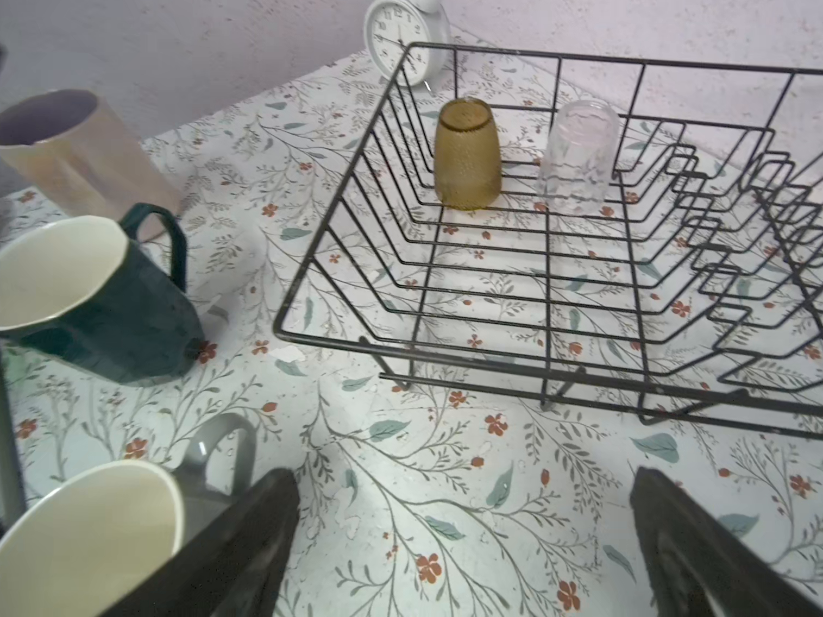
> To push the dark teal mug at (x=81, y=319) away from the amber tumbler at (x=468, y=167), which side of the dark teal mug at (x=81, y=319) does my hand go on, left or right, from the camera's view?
right
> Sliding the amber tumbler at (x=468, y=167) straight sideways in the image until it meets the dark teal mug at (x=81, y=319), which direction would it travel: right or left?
left
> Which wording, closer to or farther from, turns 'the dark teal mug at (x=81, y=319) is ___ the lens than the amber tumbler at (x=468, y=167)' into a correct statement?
closer to
